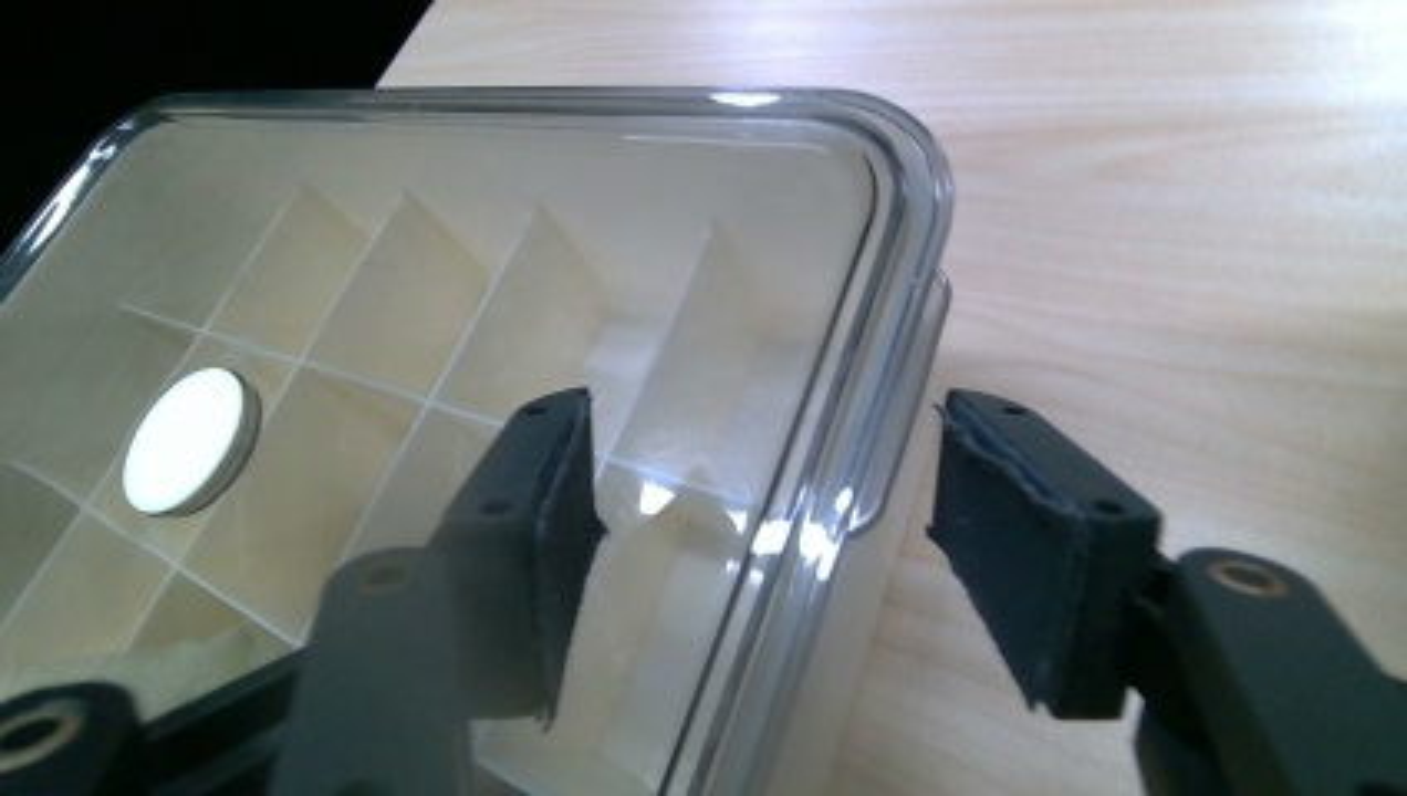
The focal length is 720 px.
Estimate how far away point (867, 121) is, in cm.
12.8
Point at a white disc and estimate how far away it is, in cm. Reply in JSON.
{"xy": [190, 439], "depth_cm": 15.9}
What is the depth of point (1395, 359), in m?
0.15
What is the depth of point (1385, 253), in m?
0.16
